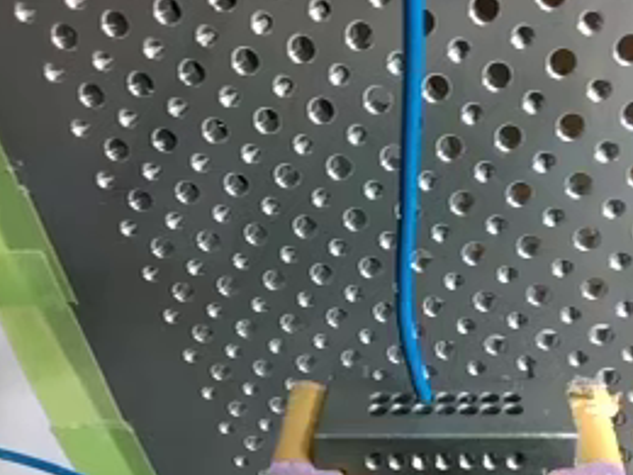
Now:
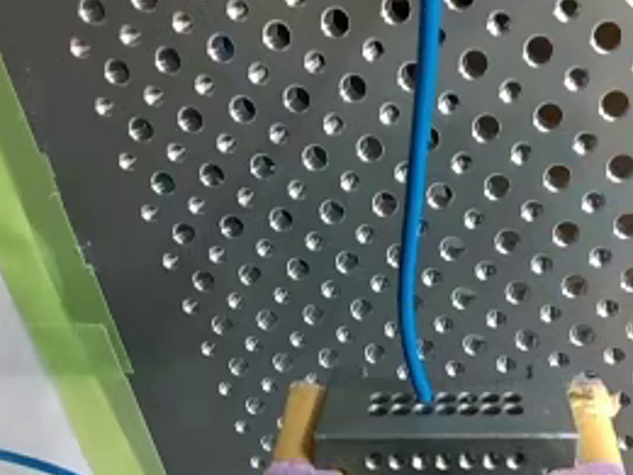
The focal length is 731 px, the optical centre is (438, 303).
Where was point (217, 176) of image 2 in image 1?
[145, 84]
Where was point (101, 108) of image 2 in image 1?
[19, 14]
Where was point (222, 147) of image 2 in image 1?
[147, 51]
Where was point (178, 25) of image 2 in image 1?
out of view
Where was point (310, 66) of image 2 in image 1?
out of view
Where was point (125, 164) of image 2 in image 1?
[49, 74]
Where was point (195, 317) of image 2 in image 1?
[134, 239]
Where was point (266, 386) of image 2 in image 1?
[212, 310]
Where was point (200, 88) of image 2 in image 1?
out of view
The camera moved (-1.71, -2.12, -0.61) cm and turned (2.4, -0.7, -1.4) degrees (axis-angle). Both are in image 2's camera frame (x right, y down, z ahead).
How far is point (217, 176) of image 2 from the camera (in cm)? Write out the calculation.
Same point in image 1: (145, 84)
Lens distortion: small
Without the rotation = (145, 84) rotated by (-2.4, 0.7, 1.4) degrees = (164, 111)
Parallax in y = 111 − 176 = -65 px
Pixels from centre = 111 − 303 = -192 px
Depth = (focal length × move down − pixels from centre × move ahead) / parallax = (731 × (-2.12) − (-192) × (-0.61)) / (-65) = (-1549.72 − 117.12) / (-65) = -1666.84 / (-65) = 25.6 cm
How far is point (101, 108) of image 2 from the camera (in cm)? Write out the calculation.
Same point in image 1: (19, 14)
Lens distortion: small
Without the rotation = (19, 14) rotated by (-2.4, 0.7, 1.4) degrees = (44, 41)
Parallax in y = 41 − 108 = -67 px
Pixels from centre = 41 − 303 = -262 px
Depth = (focal length × move down − pixels from centre × move ahead) / parallax = (731 × (-2.12) − (-262) × (-0.61)) / (-67) = (-1549.72 − 159.82) / (-67) = -1709.54 / (-67) = 25.5 cm
